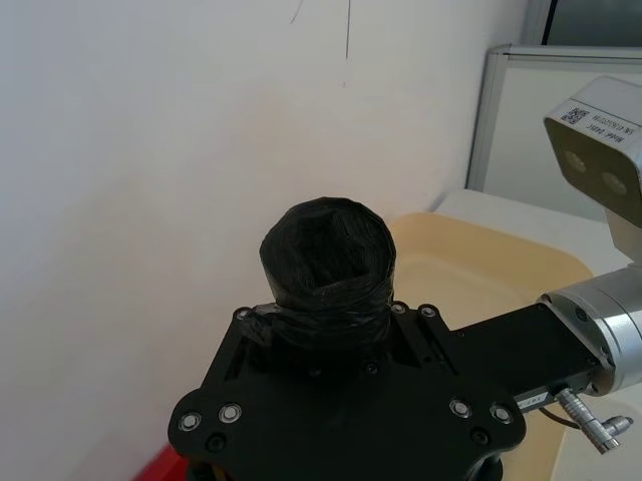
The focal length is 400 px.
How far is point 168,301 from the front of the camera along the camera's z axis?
28.0cm

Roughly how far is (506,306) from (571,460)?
0.627 ft

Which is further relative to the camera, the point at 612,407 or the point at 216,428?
the point at 612,407

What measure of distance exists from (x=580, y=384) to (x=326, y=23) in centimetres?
31.5

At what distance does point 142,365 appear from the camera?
0.914ft

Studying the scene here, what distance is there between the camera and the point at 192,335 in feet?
1.020

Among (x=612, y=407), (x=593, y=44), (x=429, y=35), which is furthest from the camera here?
(x=593, y=44)

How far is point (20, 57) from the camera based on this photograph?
17.0cm

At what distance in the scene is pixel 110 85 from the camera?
20.4cm

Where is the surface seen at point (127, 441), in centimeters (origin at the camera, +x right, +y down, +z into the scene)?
(-14.0, 14.6, 28.5)

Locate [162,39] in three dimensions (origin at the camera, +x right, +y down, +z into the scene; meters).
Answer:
(-0.089, -0.114, 0.219)

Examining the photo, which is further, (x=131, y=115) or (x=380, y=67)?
(x=380, y=67)

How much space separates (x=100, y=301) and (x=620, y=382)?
0.904ft

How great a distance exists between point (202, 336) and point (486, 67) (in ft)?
2.285

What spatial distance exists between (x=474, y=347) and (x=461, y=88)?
1.920 ft

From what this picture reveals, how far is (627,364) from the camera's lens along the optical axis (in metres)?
0.172

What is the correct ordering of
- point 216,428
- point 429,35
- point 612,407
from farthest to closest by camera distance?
point 429,35, point 612,407, point 216,428

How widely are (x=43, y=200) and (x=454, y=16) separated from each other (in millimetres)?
568

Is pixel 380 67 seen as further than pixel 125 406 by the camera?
Yes

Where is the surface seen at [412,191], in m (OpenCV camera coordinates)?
(0.143, -0.077, 0.608)

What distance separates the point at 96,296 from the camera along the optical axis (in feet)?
0.768

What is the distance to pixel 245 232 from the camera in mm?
329

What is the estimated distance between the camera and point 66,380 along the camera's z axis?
0.234 meters
